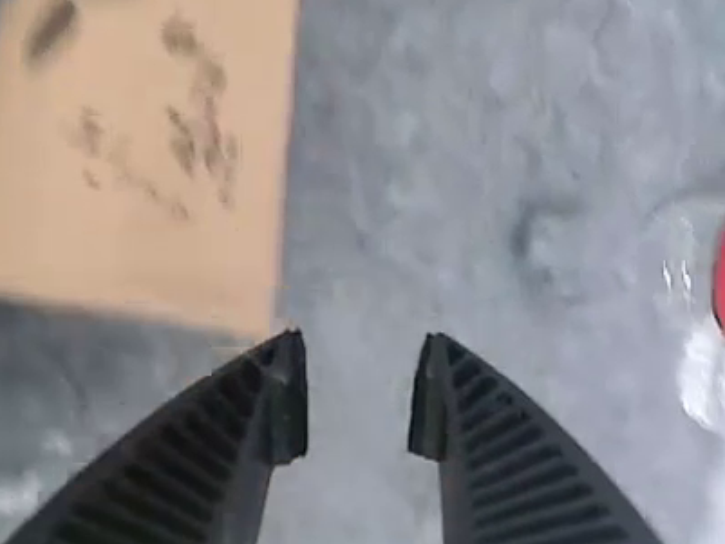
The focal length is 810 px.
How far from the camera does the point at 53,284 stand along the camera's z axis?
13.4 centimetres

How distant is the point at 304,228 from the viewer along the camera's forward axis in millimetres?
233

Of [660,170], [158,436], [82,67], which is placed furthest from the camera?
[660,170]

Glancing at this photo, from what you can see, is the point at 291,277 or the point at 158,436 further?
the point at 291,277

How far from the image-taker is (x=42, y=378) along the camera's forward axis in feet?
0.624

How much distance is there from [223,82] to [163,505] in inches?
3.25

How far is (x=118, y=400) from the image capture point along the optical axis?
20.3cm

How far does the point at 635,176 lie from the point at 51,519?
30.2cm

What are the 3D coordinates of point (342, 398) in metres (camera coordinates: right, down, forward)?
(-0.006, 0.039, 0.254)

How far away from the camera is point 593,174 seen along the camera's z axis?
1.063 ft

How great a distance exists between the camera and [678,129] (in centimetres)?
36.2

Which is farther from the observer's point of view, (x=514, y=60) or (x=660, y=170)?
(x=660, y=170)

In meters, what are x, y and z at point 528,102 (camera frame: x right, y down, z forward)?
(0.060, -0.061, 0.290)

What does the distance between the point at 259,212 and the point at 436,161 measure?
0.118 m

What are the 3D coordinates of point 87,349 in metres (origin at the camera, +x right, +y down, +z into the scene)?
(-0.065, 0.018, 0.196)

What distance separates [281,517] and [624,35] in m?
0.225

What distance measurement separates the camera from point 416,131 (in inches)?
10.06

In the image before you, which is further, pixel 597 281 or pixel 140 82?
pixel 597 281

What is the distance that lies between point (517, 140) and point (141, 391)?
15.8cm

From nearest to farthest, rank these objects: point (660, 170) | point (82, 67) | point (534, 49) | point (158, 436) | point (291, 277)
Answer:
point (158, 436), point (82, 67), point (291, 277), point (534, 49), point (660, 170)

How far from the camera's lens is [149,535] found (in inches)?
3.56

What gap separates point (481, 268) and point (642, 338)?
0.122 meters

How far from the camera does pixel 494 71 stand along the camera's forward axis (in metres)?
0.275
